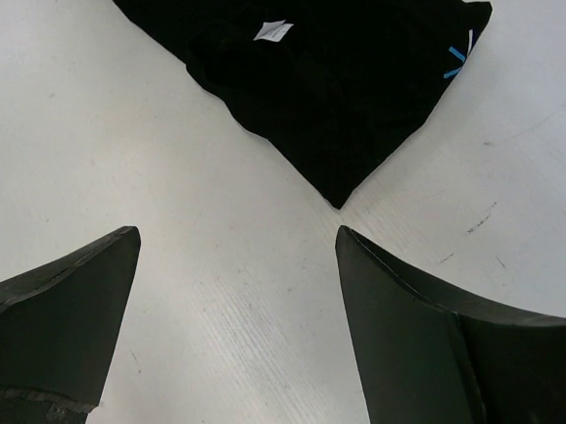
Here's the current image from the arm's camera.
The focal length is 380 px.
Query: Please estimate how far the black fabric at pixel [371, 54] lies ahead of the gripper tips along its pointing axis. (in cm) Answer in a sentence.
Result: In the gripper's forward direction, the gap from the tips to the black fabric at pixel [371, 54] measures 21.9cm.
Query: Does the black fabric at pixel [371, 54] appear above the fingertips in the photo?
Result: Yes.
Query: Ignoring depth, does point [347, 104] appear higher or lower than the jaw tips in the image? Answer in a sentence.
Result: In the image, point [347, 104] appears higher than the jaw tips.
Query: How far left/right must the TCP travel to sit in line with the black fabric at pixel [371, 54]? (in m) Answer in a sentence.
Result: The off-center distance of the black fabric at pixel [371, 54] from the gripper centerline is 0.107m right.
